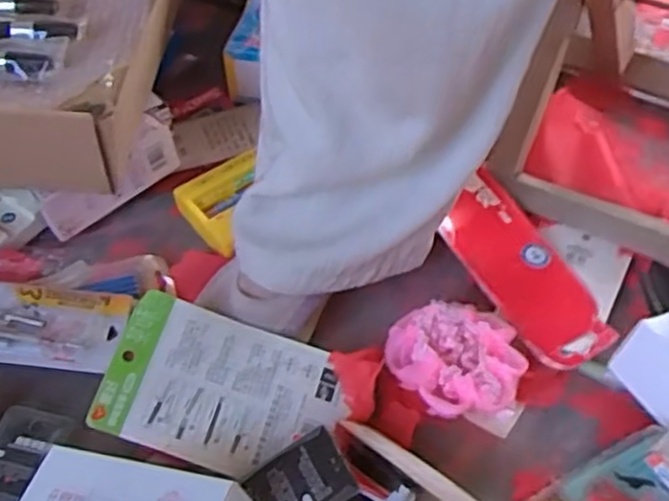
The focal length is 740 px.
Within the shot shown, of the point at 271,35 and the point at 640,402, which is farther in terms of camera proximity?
the point at 640,402

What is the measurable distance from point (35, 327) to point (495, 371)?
0.35 meters

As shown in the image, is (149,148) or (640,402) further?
(149,148)

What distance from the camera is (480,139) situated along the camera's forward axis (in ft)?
1.63

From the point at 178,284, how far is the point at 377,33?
28.4 centimetres

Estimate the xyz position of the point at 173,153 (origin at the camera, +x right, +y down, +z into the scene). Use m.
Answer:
(-0.149, -0.089, 0.677)

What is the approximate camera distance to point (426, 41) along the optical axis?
41.5 cm

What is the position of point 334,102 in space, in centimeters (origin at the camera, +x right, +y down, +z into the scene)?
(-0.1, -9.1, 45.7)

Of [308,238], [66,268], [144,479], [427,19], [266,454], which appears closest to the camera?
[427,19]

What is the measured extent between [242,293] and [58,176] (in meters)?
0.18

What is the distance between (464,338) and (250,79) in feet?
1.16

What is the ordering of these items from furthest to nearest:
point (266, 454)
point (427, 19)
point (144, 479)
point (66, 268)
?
point (66, 268), point (266, 454), point (144, 479), point (427, 19)

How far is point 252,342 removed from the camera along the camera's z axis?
0.53 m

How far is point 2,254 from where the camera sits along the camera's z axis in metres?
0.62

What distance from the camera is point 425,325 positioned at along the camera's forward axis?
547 millimetres

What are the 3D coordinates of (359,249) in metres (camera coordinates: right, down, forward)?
(0.018, -0.001, 0.539)

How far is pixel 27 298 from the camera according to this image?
0.57m

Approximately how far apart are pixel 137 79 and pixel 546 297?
14.75 inches

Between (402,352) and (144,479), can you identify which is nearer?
(144,479)

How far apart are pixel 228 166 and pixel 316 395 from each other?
0.817 feet

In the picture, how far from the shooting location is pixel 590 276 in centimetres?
60.5

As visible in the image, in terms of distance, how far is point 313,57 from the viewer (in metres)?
0.44

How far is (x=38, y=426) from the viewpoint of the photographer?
516 mm
